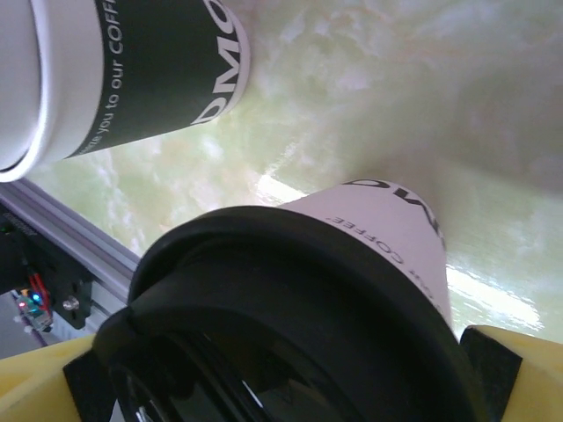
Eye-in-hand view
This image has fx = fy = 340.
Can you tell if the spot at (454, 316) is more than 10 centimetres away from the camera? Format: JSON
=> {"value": true}
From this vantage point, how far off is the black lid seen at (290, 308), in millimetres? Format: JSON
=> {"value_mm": 54}
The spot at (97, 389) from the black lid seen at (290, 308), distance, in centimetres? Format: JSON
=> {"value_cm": 6.1}
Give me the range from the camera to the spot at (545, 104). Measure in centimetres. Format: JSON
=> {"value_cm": 12.5}
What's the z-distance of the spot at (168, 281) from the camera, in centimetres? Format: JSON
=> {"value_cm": 6.6}
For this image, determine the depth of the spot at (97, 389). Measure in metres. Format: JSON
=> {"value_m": 0.082}
